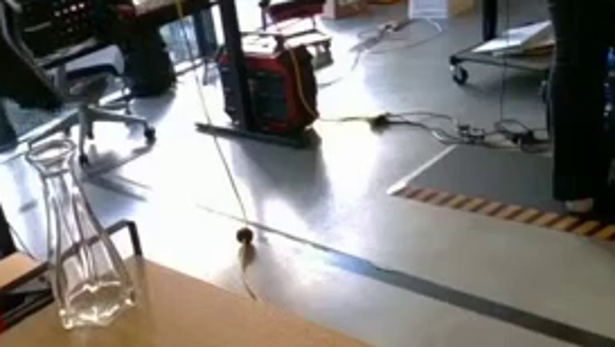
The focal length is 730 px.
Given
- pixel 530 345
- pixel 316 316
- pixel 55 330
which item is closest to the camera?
pixel 55 330

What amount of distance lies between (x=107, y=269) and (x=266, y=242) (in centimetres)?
212.4

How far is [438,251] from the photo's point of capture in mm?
2445

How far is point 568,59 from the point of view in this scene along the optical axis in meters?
2.318

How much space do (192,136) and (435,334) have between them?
6.529 ft

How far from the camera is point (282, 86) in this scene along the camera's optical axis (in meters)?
3.417

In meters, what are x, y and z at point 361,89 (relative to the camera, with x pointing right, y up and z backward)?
(0.261, 0.431, -4.004)

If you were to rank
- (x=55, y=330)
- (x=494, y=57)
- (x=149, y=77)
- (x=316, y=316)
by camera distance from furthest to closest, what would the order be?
(x=149, y=77), (x=494, y=57), (x=316, y=316), (x=55, y=330)

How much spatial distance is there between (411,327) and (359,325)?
144 mm

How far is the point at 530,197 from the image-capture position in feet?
8.865

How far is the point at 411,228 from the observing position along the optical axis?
2604mm

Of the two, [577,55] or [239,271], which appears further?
[239,271]

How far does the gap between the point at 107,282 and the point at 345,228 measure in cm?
215.9

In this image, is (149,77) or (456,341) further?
(149,77)

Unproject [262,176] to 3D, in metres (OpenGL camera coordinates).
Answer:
(-0.201, -0.018, -3.158)

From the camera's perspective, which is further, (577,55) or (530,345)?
(577,55)

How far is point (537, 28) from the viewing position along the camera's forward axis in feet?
12.404

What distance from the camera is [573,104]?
237.7cm

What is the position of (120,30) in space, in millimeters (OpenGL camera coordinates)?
(-657, 500, -2549)

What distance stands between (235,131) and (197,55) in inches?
30.96

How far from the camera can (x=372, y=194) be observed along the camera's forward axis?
2869 millimetres

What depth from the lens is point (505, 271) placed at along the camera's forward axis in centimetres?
230.9

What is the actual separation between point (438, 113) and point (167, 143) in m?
1.293
